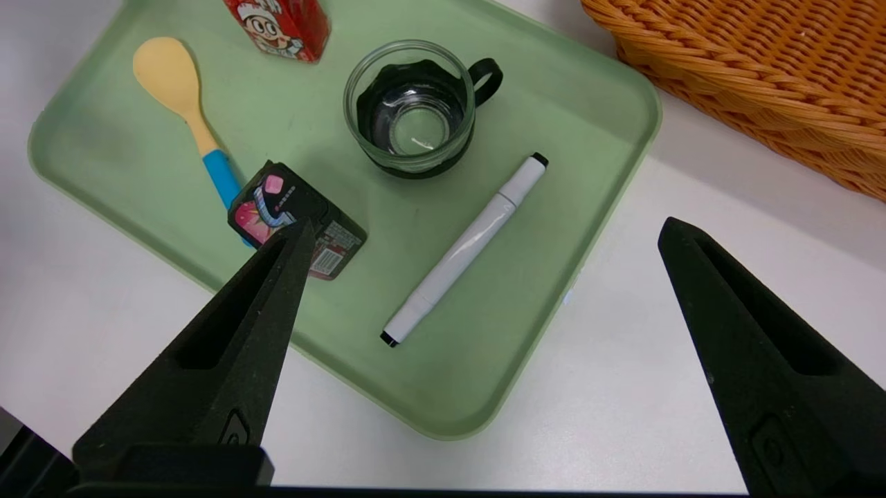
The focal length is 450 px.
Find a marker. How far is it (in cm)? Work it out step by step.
Position in the image: (471, 241)
Opposite edges: (387, 342), (545, 156)
Span in the image = sqrt((545 - 387)^2 + (342 - 156)^2) = 244 px
Actual span ≈ 15.4 cm
Depth = focal length * actual span / span in the image = 450 * 15.4 / 244 = 28.4 cm
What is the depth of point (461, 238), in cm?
28.2
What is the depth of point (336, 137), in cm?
31.2
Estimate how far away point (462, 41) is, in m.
0.318
